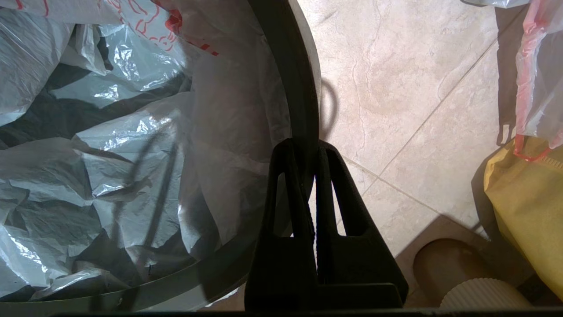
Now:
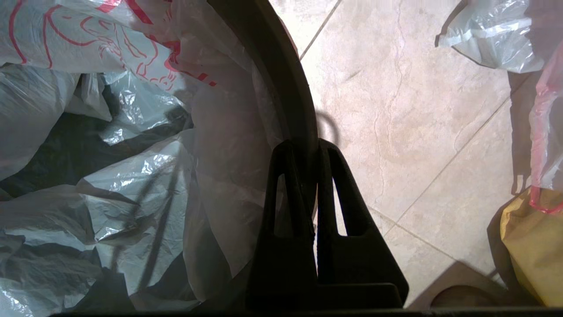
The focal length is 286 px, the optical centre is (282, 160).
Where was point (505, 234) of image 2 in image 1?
[488, 186]
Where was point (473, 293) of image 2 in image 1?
[456, 245]
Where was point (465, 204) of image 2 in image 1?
[449, 156]
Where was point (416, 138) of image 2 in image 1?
[397, 87]
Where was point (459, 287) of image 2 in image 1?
[443, 240]
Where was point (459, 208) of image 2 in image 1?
[443, 161]
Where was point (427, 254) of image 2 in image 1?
[410, 208]
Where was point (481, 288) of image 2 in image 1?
[464, 240]
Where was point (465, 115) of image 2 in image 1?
[449, 60]
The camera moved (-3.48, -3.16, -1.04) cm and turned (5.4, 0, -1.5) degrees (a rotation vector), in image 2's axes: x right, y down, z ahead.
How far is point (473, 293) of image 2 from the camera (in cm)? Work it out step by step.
In image 1: (456, 245)
Lens distortion: small
With the camera's turn undone = (456, 245) rotated by (-5.4, 0, 1.5) degrees = (459, 280)
Shift in x = 459 - 473 = -14 px
Pixels from centre = 459 - 282 = 177 px
Depth = (focal length * move right - pixels from centre * move ahead) / shift = (286 * (-3.48) - 177 * (-1.04)) / (-14) = (-995.28 - (-184.08)) / (-14) = -811.2 / (-14) = 57.9 cm
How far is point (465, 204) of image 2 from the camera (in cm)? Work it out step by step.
In image 1: (449, 156)
Lens distortion: small
With the camera's turn undone = (449, 156) rotated by (-5.4, 0, 1.5) degrees = (449, 187)
Shift in y = 187 - 204 = -17 px
Pixels from centre = 187 - 160 = 27 px
Depth = (focal length * move down - pixels from centre * move ahead) / shift = (286 * (-3.16) - 27 * (-1.04)) / (-17) = (-903.76 - (-28.08)) / (-17) = -875.68 / (-17) = 51.5 cm
